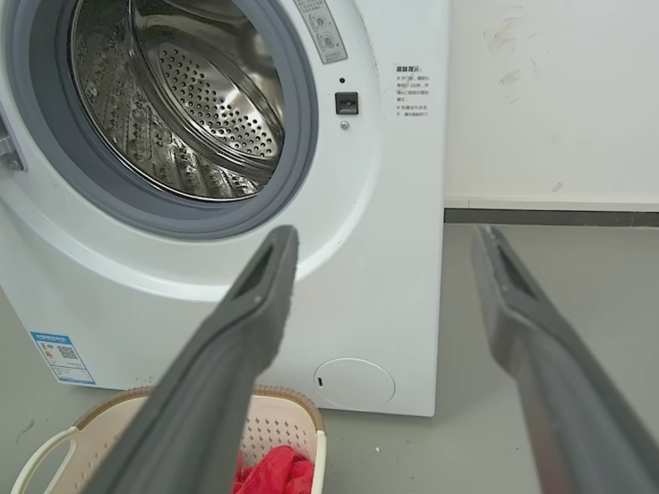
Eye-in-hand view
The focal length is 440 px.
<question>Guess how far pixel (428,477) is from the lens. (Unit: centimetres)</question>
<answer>61.2cm.</answer>
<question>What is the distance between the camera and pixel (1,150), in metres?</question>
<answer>That's 0.538m.</answer>
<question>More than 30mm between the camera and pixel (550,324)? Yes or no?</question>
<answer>Yes</answer>
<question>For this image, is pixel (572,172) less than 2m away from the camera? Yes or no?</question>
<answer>Yes</answer>
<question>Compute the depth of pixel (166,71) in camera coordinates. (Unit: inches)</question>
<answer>The camera is 33.1in from pixel (166,71).</answer>
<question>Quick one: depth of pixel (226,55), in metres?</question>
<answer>That's 0.804m.</answer>
